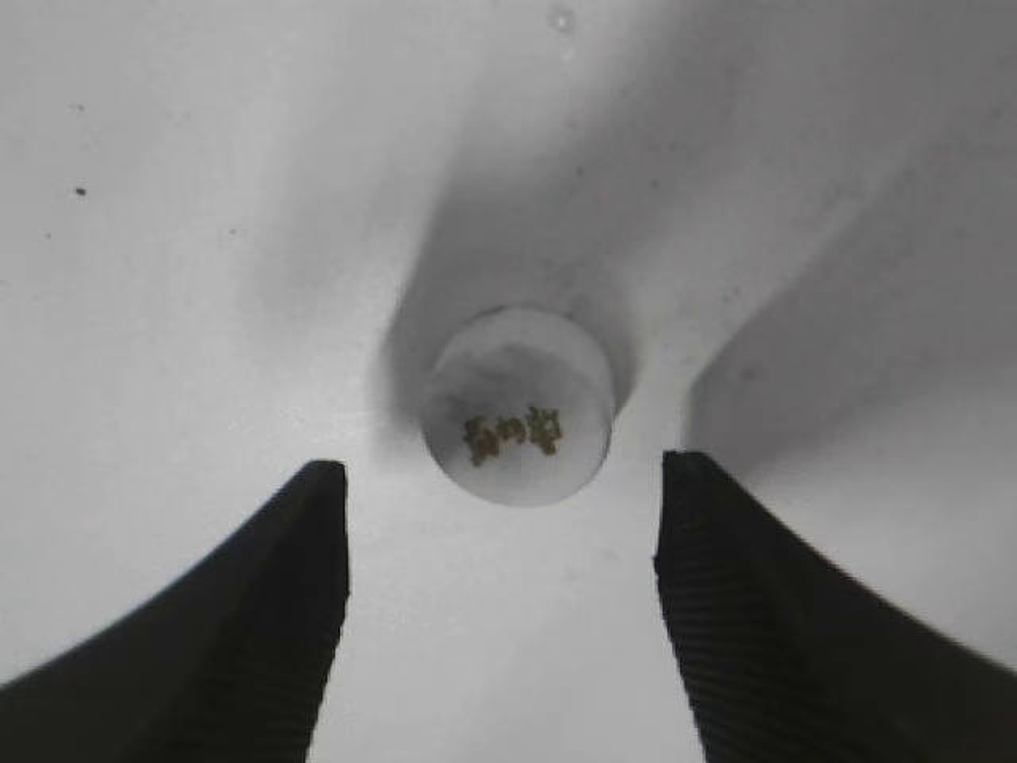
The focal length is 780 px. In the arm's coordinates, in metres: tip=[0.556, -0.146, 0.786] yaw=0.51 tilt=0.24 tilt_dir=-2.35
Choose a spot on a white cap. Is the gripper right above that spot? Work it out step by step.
White cap: at (518, 407)
Where the gripper would land: (514, 486)
Gap right in the image ≈ 0.002 m
Gap up in the image ≈ 0.023 m
Image right, in the arm's axes = (cos(yaw), sin(yaw)) = (cos(0.51), sin(0.51)) = (0.873, 0.488)
Image up, in the arm's axes = (-sin(yaw), cos(yaw)) = (-0.488, 0.873)
Move = gap right × image right + gap up × image up = 0.002 × (0.873, 0.488) + 0.023 × (-0.488, 0.873) = (-0.009, 0.021) m
Target = tip + move = (0.556, -0.146) + (-0.009, 0.021) = (0.547, -0.125) m
Distance to move = √((-0.009)² + 0.021²) = 0.023 m
Lined up (within 0.02 m)? 0.023 ≥ 0.02, so no
